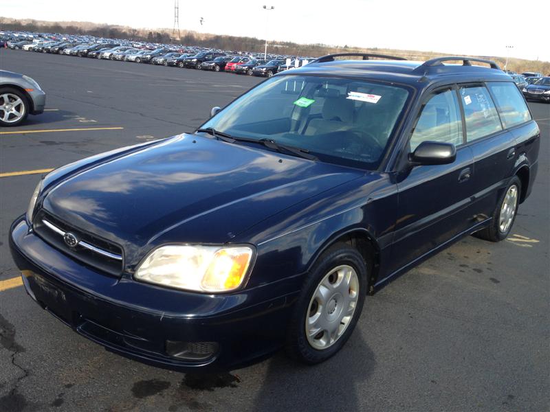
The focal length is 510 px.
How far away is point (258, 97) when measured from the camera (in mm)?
4379

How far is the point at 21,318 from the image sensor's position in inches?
130

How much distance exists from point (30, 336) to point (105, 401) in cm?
83

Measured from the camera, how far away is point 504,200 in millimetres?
5176

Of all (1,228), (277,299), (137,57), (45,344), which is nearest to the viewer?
(277,299)

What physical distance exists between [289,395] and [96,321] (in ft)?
3.53

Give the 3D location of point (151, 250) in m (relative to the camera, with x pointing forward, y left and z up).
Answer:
(2.46, 0.59, -0.21)

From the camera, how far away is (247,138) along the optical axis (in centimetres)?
382

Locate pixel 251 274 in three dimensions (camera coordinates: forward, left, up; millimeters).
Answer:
(2475, 114, -329)

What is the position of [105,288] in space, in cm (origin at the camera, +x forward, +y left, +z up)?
(244, 80, -39)

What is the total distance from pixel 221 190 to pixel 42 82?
1900 centimetres

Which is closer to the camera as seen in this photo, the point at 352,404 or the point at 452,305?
the point at 352,404

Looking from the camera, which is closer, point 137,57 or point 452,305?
point 452,305

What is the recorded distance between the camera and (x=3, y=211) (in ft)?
17.0

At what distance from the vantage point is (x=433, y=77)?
389 centimetres

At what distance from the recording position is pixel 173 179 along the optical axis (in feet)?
10.1

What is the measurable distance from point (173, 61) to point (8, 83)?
39825 mm

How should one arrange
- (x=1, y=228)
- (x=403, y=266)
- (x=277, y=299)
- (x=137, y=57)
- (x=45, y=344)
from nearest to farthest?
(x=277, y=299)
(x=45, y=344)
(x=403, y=266)
(x=1, y=228)
(x=137, y=57)

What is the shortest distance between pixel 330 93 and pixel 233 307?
6.97 ft

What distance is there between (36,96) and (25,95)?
197mm

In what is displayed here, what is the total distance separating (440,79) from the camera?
12.9ft

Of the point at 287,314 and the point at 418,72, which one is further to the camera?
the point at 418,72

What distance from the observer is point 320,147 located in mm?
3566
